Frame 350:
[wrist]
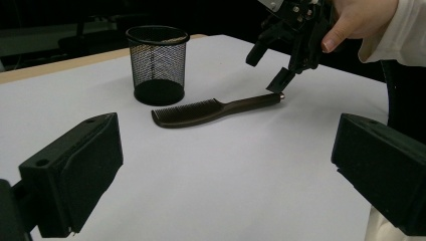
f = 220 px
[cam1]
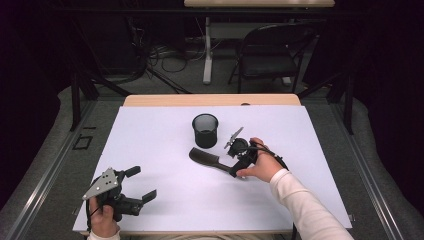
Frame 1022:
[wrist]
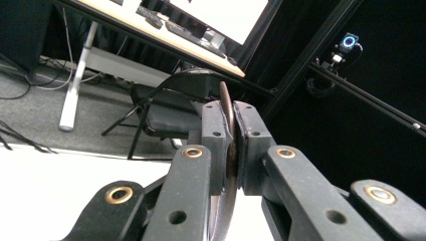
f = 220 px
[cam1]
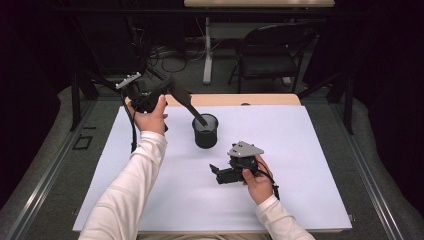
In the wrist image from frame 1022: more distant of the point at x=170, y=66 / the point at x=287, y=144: the point at x=170, y=66
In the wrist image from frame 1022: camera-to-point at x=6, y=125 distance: 109.1cm
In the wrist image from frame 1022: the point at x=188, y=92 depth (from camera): 97.8cm
